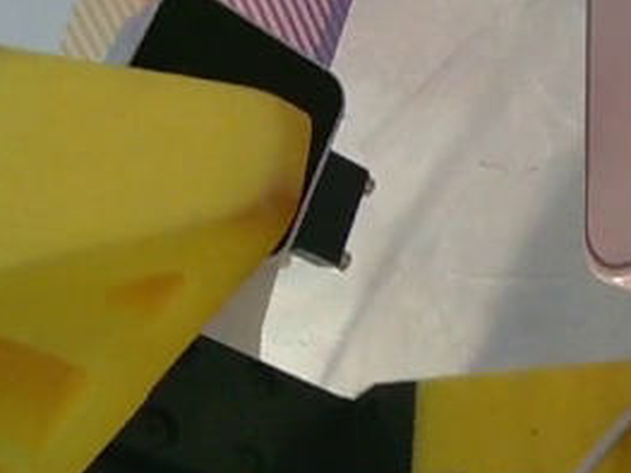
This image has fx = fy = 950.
Q: Camera distance of the point at (68, 241)?
A: about 75 mm
Q: Roughly how far is the point at (15, 315) from the point at (349, 114) in the actual scene?
A: about 539 mm
Q: The point at (401, 42) or the point at (15, 315): which one is farther away from the camera?
A: the point at (401, 42)
Q: Which is at a greater distance from the camera, the point at (433, 56) or the point at (349, 114)?
A: the point at (349, 114)
Q: From where this photo was taken, how far away is the point at (351, 99)?
A: about 608 mm
Q: Camera distance of the point at (176, 301)?
A: about 78 mm
